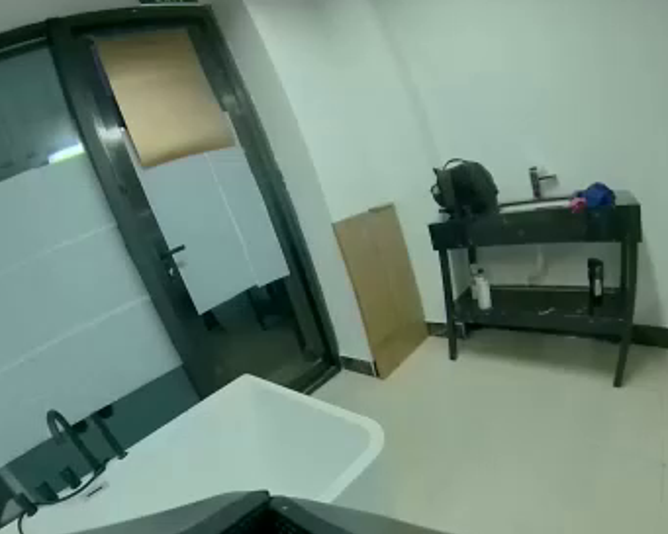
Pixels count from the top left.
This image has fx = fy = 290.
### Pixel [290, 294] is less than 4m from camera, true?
Yes.

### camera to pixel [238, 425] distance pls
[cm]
98.5cm.

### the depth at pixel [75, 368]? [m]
0.992m.

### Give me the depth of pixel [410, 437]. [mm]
1279mm.

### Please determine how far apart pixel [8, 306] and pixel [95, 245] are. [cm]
49.3cm.

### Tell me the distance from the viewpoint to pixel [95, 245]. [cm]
115.5cm.

